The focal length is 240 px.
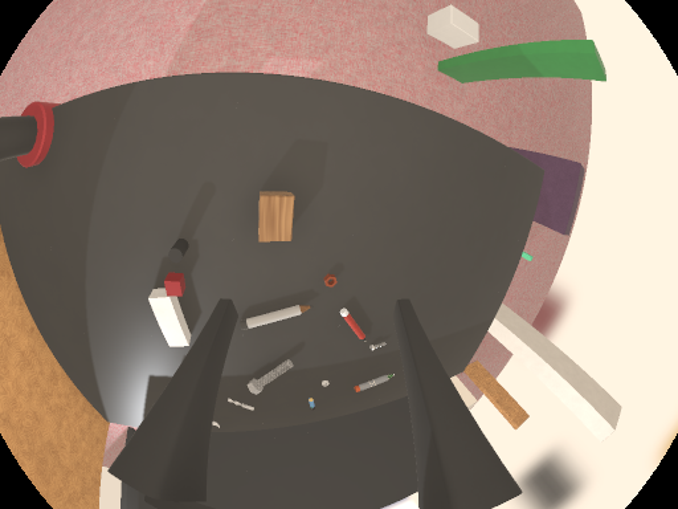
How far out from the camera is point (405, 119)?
278mm

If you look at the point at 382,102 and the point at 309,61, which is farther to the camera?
the point at 309,61

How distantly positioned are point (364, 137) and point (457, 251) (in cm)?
27.9

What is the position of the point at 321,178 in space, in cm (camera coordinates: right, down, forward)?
(-2.2, -9.2, 27.8)

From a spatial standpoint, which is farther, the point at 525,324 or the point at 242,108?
the point at 525,324

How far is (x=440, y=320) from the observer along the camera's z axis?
1.618ft

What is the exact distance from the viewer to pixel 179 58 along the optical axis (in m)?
0.601

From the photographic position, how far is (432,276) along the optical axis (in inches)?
16.48

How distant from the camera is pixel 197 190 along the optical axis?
0.233 meters

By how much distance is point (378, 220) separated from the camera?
33.0cm

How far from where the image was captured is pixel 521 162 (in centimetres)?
38.7

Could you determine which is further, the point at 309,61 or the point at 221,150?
the point at 309,61

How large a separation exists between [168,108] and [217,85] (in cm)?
6.1

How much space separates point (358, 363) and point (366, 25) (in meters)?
1.378

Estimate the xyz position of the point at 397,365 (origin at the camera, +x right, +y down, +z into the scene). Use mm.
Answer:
(141, 264, 515)

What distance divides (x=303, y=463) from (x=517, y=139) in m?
2.362

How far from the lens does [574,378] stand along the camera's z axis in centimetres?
68.9
